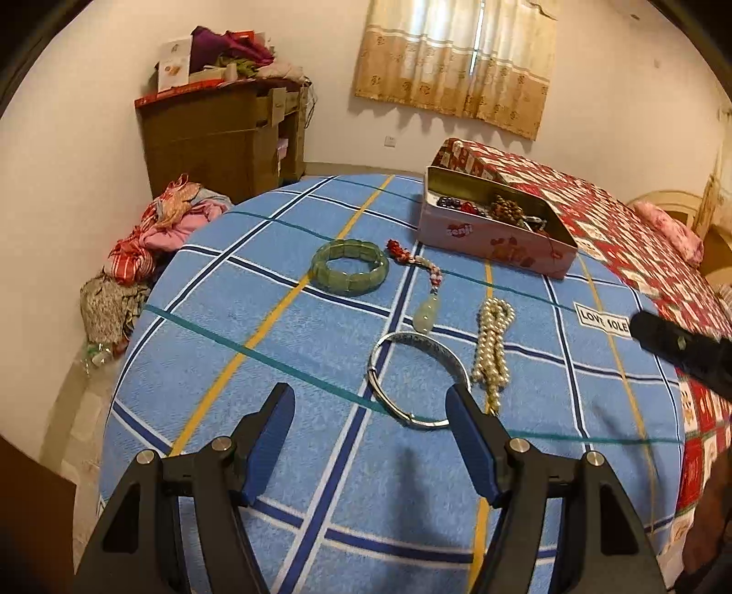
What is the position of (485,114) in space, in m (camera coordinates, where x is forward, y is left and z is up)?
(1.574, -0.871, 1.502)

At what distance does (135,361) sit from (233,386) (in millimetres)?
81

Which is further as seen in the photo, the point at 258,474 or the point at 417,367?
the point at 417,367

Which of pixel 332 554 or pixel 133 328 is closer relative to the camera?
pixel 332 554

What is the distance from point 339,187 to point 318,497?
367 millimetres

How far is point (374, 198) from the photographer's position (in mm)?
355

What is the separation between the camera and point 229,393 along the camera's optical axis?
14.2 centimetres

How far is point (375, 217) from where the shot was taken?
319 millimetres

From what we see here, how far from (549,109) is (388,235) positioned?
2.50 meters

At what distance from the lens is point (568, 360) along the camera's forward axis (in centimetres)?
20.0

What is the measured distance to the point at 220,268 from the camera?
0.704 feet

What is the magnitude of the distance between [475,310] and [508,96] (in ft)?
7.54

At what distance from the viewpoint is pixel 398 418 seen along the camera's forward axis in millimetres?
153

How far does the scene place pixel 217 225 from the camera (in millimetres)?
263

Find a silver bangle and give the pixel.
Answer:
[414,380]

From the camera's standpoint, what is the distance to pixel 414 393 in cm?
16.7

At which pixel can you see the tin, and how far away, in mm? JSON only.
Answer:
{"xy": [495, 242], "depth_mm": 279}

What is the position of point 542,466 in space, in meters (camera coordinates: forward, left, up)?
(0.060, -0.049, -0.043)

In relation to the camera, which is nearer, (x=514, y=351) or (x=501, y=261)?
(x=514, y=351)
